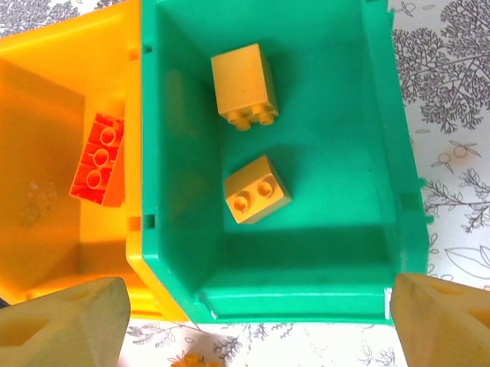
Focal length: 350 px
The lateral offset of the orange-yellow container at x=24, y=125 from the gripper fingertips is 156 millimetres to the left.
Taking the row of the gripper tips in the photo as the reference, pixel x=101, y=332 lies below it.
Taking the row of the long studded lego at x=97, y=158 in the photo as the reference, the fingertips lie below it.
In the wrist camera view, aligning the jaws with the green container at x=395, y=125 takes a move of 54 millimetres to the right and 27 millimetres up.
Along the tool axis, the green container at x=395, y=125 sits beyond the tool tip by 58 millimetres.
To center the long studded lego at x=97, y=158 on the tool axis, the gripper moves 114 millimetres to the left and 31 millimetres down.
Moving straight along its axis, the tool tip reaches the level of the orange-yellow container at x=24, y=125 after 150 millimetres.
